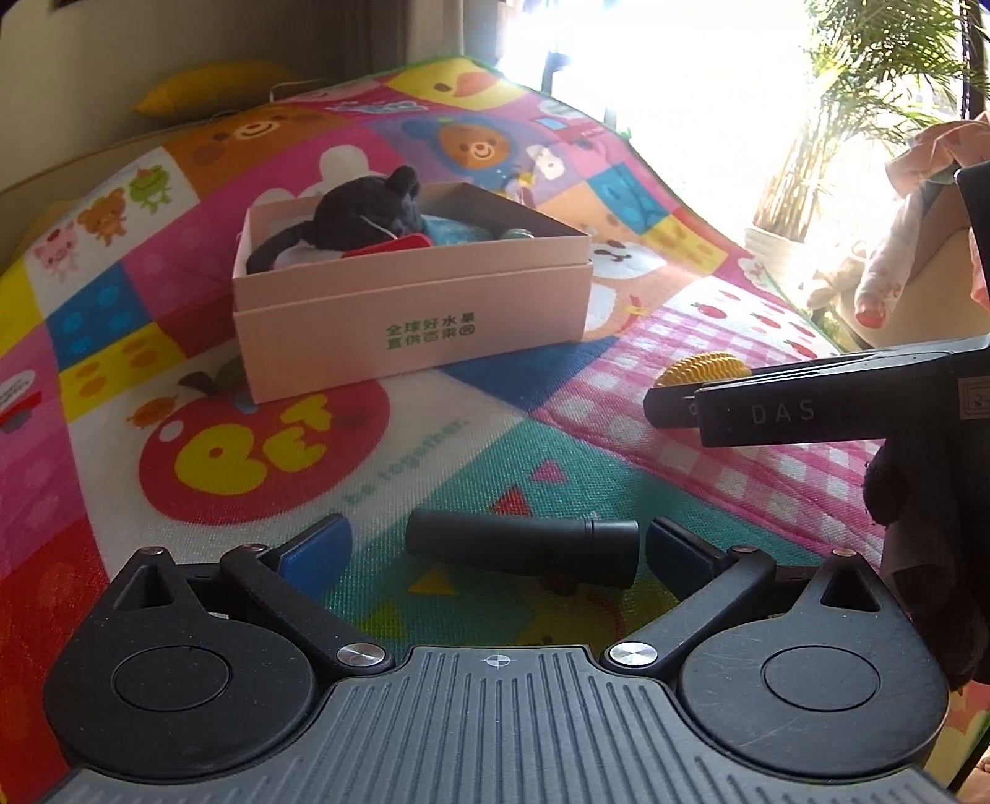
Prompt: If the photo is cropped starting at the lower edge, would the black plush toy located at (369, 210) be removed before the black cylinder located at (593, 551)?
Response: No

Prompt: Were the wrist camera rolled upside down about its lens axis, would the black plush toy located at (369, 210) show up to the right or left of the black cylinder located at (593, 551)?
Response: Right

